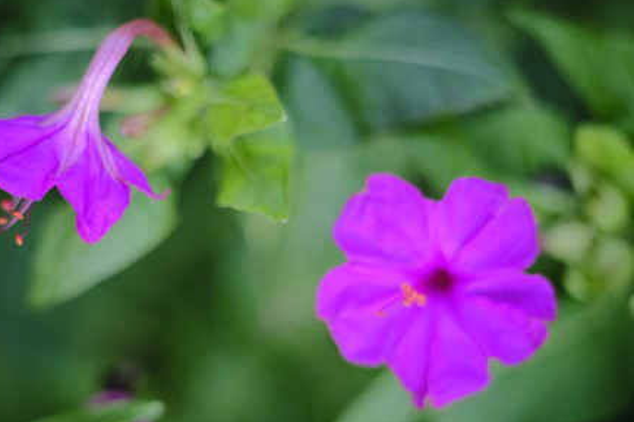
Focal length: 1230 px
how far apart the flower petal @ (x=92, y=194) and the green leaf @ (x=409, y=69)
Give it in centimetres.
From the flower petal @ (x=92, y=194) to the green leaf @ (x=409, y=69) it is 5.2cm.
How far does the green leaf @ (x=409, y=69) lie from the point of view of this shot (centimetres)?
The z-distance from the camera to the green leaf @ (x=409, y=69) is 16.7cm.
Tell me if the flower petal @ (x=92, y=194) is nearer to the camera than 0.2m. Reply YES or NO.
YES
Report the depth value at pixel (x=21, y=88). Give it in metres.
In camera coordinates, pixel (x=21, y=88) has a depth of 0.172m.
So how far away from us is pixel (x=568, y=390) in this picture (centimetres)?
The distance between the lens and pixel (x=568, y=390) is 17.8cm.
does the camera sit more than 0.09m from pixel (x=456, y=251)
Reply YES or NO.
YES
